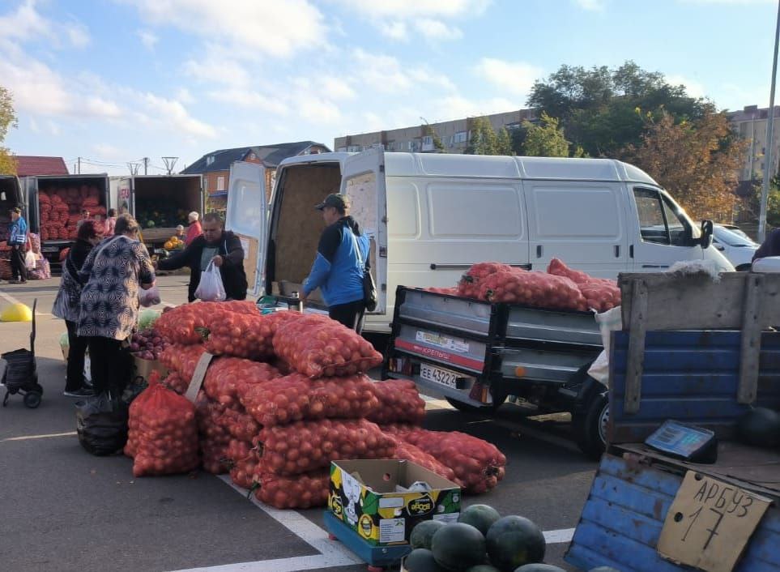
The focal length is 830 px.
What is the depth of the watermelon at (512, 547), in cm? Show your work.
Edge pixels: (485, 543), (546, 543)
True span ≈ 27.7 cm
Apparent span = 546 - 485 = 61 px
Distance from the camera = focal length × true span / apparent span = 830 × 27.7 / 61 = 376.9 cm
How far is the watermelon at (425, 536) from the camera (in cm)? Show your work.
Edge pixels: (432, 519), (415, 548)
True span ≈ 16.4 cm
Apparent span = √((432 - 415)² + (548 - 519)²) = 34 px
Distance from the camera = focal length × true span / apparent span = 830 × 16.4 / 34 = 400.4 cm
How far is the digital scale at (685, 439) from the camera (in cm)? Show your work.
Edge pixels: (645, 440), (717, 457)
True span ≈ 36.6 cm
Apparent span = √((717 - 645)² + (457 - 440)²) = 74 px
Distance from the camera = focal length × true span / apparent span = 830 × 36.6 / 74 = 410.5 cm
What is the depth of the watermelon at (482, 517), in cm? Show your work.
Edge pixels: (462, 509), (491, 525)
True span ≈ 16.3 cm
Apparent span = √((491 - 462)² + (525 - 509)²) = 33 px
Distance from the camera = focal length × true span / apparent span = 830 × 16.3 / 33 = 410.0 cm
